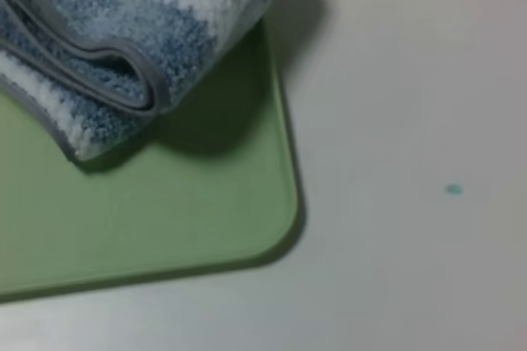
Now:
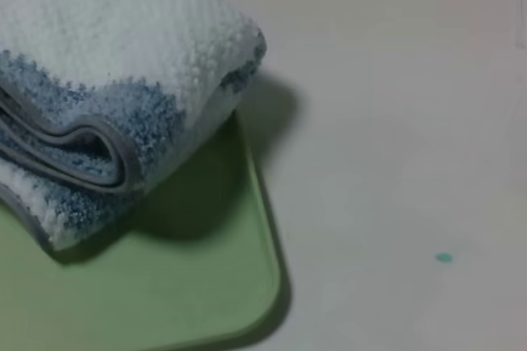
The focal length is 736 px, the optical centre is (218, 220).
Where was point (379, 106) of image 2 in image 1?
[410, 17]
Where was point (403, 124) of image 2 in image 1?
[433, 40]
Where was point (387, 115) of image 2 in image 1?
[418, 29]
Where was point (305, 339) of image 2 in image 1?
[316, 263]
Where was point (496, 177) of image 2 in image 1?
[518, 107]
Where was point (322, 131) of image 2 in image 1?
[349, 43]
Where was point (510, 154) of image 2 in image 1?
out of view
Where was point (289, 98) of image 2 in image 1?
[319, 1]
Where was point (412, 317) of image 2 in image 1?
[419, 247]
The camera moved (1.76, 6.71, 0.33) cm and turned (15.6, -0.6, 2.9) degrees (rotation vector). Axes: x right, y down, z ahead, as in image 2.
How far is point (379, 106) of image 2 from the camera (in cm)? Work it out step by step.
In image 1: (410, 17)
Lens distortion: small
Without the rotation = (410, 17) rotated by (-15.6, 0.6, -2.9) degrees = (406, 213)
Disparity in y = 213 − 106 = 107 px
Pixels from centre = 213 − 220 = -7 px
Depth = (focal length × move down − pixels from centre × move ahead) / disparity = (736 × 6.71 − (-7) × 0.33) / 107 = (4938.56 − (-2.31)) / 107 = 4940.87 / 107 = 46.2 cm
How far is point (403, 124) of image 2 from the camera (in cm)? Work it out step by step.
In image 1: (433, 40)
Lens distortion: small
Without the rotation = (433, 40) rotated by (-15.6, 0.6, -2.9) degrees = (431, 233)
Disparity in y = 233 − 124 = 109 px
Pixels from centre = 233 − 220 = 13 px
Depth = (focal length × move down − pixels from centre × move ahead) / disparity = (736 × 6.71 − 13 × 0.33) / 109 = (4938.56 − 4.29) / 109 = 4934.27 / 109 = 45.3 cm
